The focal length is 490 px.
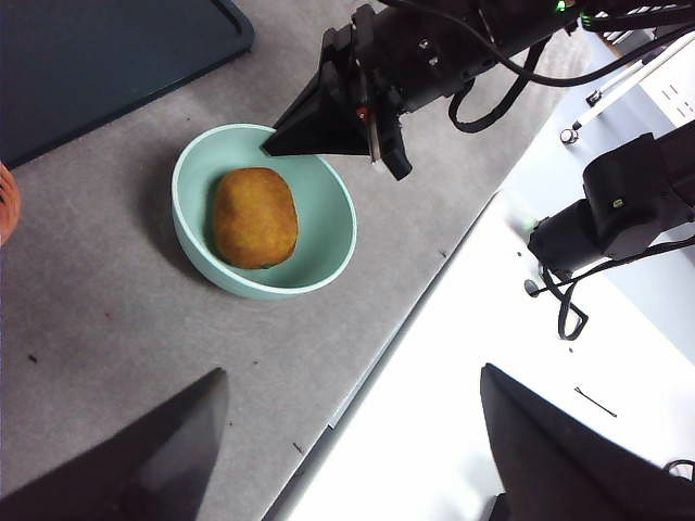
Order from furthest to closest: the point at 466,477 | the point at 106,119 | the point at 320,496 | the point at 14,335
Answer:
the point at 466,477, the point at 106,119, the point at 320,496, the point at 14,335

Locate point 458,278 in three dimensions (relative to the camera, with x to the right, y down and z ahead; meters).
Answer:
(0.094, 0.016, 0.452)

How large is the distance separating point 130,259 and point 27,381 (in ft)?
0.287

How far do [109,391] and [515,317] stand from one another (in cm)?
34.6

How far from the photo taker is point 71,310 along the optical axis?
0.281 metres

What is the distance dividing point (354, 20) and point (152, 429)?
0.285m

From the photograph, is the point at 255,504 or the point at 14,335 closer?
the point at 14,335

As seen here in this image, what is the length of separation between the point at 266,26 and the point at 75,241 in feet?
0.901

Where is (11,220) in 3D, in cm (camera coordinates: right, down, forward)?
(-15.9, -1.9, 22.9)

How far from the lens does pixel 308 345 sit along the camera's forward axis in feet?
1.140

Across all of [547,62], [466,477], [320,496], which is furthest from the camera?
[547,62]

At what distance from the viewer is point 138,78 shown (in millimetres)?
361

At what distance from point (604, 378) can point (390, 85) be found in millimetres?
376

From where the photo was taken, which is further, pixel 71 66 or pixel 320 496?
pixel 71 66

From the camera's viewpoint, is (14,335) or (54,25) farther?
(54,25)

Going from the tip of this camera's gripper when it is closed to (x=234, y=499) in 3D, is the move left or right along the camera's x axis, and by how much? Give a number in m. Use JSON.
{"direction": "left", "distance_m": 0.071}

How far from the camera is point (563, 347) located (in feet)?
1.589

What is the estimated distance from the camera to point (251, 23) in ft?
1.473

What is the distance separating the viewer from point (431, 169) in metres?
0.495

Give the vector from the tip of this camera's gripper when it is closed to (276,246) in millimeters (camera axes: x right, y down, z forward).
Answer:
(-53, -39, 198)

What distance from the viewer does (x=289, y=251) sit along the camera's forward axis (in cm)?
33.3

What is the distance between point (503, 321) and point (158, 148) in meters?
0.327

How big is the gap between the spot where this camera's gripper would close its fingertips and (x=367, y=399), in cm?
24.3

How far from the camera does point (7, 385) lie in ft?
0.827

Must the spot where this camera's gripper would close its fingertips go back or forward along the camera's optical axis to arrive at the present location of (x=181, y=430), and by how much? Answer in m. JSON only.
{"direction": "back", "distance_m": 0.028}

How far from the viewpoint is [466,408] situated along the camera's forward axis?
397 mm

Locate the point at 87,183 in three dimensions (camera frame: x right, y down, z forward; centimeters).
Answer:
(-17.0, -4.9, 31.4)
